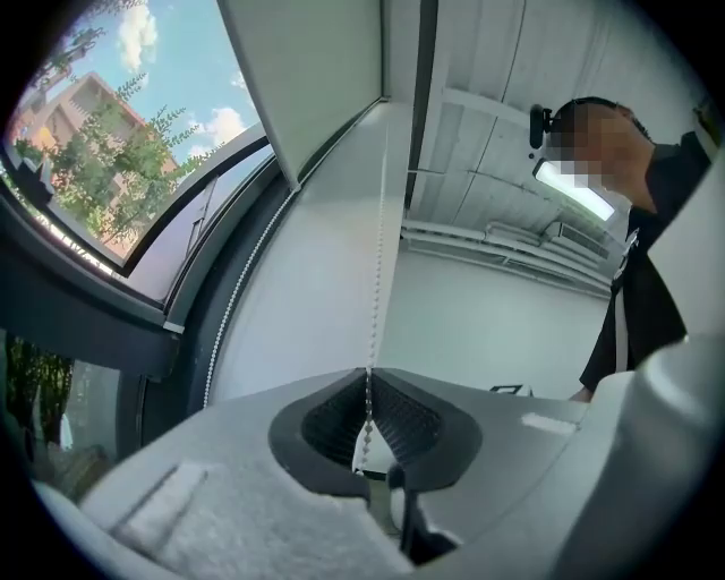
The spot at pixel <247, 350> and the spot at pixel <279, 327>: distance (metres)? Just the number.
0.059
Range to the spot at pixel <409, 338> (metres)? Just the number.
1.648
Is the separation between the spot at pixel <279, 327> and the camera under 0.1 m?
No.
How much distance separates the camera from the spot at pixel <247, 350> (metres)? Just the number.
0.205
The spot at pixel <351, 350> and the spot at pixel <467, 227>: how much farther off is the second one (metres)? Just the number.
1.651
